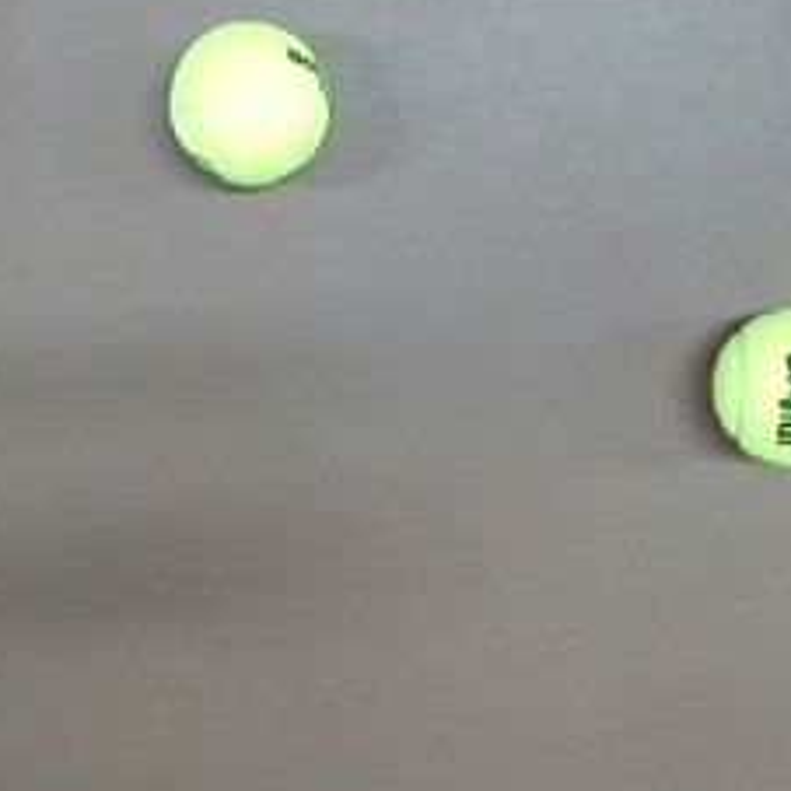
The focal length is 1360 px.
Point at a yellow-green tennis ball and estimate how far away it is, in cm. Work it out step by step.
Position in the image: (250, 99)
Endpoints: (192, 45), (306, 159)
Size in pixels = sqrt((306 - 192)**2 + (159 - 45)**2) = 161 px
True size ~ 6.6 cm
Depth = focal length * true size / size in pixels = 1360 * 6.6 / 161 = 55.8 cm
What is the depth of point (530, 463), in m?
0.63
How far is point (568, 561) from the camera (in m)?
0.64
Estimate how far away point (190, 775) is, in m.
0.66
